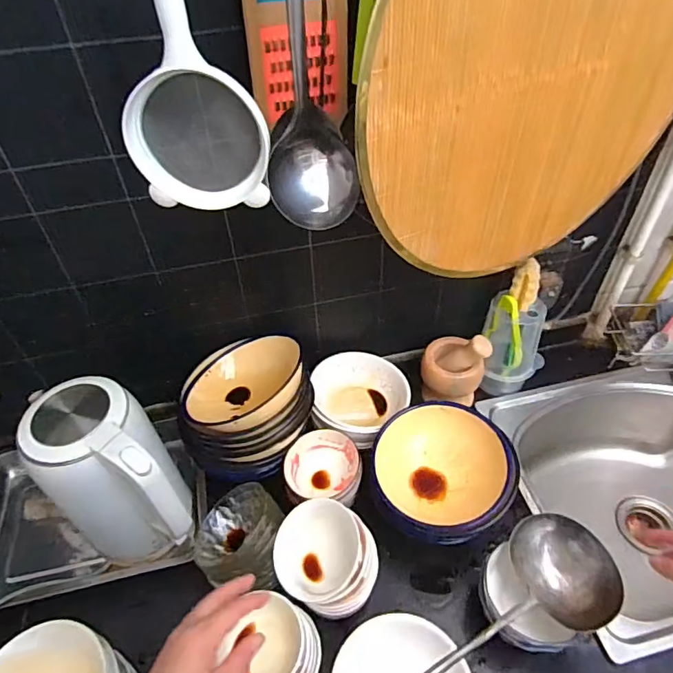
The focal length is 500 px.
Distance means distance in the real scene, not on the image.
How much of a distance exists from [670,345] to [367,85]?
68.4 cm

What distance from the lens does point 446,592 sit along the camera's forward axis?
705mm

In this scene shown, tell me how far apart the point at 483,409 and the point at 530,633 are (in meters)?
0.392

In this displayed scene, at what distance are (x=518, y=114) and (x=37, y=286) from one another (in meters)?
0.606

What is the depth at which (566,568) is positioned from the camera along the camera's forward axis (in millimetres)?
643

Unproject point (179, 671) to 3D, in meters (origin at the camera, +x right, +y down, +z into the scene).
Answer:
(-0.113, 0.243, 0.362)

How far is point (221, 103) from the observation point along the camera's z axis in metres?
0.419

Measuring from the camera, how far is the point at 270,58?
1.624 feet

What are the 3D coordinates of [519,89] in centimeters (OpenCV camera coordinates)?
(17.5, -23.8, 47.9)

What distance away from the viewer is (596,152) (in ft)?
1.961

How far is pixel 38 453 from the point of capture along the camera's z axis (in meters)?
0.563

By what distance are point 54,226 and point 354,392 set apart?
0.509m

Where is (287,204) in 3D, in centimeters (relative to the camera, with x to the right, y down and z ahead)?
(-4.6, -12.4, 46.8)

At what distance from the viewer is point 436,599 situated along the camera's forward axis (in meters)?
0.706

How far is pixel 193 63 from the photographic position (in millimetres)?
390

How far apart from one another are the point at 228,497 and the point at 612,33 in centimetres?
71.0

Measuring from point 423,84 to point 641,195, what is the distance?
0.568m

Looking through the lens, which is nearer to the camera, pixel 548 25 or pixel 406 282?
pixel 548 25

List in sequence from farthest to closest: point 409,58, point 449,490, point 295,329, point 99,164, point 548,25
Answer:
1. point 295,329
2. point 449,490
3. point 99,164
4. point 548,25
5. point 409,58

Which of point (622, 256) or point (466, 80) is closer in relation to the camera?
point (466, 80)

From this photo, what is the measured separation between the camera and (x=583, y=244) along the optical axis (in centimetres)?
84.7

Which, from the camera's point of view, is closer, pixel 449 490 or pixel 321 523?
pixel 321 523

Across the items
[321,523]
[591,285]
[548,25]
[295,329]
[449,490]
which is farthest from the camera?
[591,285]
